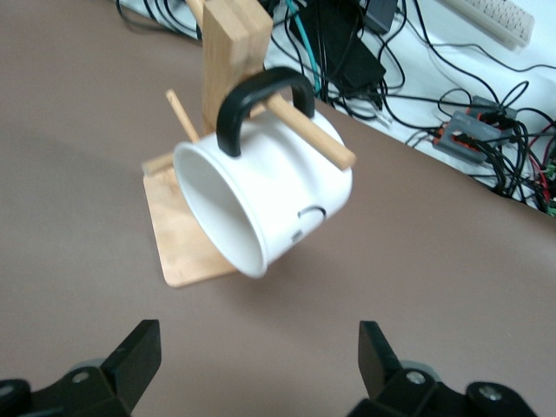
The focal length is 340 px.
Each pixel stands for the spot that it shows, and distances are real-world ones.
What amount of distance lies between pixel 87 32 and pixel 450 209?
0.653m

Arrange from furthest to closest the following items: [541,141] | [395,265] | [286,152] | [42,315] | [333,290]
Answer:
1. [541,141]
2. [395,265]
3. [333,290]
4. [42,315]
5. [286,152]

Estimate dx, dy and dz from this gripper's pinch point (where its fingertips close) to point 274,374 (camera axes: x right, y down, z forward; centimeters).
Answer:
(0.2, 14.6, 26.4)

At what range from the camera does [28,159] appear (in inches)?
17.47

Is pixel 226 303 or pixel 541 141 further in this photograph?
pixel 541 141

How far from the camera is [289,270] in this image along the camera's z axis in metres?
0.475

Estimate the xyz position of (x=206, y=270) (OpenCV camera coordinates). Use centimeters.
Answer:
(-9.8, 7.7, 44.2)

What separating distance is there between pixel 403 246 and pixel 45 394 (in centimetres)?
50.0

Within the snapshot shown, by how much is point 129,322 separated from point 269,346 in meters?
0.177

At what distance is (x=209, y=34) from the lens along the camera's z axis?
6.64 inches

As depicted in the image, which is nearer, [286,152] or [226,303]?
[286,152]

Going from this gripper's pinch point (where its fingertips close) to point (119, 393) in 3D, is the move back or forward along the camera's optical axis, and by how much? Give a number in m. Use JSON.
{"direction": "back", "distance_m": 0.051}

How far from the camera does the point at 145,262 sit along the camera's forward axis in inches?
17.19

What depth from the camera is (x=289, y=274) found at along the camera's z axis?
473 mm

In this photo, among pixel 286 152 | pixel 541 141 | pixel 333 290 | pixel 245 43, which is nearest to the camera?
pixel 245 43

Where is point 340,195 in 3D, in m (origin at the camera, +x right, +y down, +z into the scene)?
(0.039, -0.011, 0.223)

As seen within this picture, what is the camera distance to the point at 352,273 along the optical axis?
495 millimetres

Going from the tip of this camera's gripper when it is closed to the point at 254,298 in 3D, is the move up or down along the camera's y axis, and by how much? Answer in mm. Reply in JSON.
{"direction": "down", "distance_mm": 54}

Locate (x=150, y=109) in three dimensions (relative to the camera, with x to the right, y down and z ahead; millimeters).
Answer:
(-196, -156, 505)

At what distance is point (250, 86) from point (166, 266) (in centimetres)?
32.3

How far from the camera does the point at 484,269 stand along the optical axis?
54.6 cm

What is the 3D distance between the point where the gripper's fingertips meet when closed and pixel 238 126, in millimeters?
108

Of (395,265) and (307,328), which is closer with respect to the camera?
(307,328)

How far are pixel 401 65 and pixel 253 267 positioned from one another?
0.591 m

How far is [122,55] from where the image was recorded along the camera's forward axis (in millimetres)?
523

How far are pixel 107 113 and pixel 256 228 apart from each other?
41.8cm

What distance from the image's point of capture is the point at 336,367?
44.8cm
